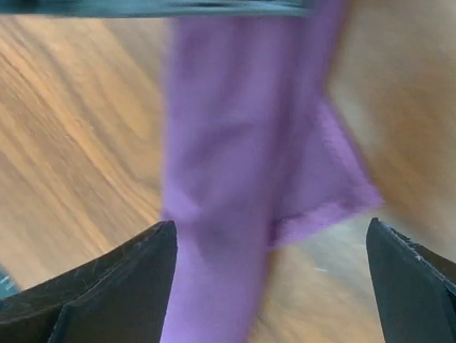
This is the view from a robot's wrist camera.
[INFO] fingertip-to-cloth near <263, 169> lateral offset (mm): left 3
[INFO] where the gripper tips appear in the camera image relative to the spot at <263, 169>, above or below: below
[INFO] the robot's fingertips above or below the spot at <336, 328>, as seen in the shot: above
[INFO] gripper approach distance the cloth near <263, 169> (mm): 31
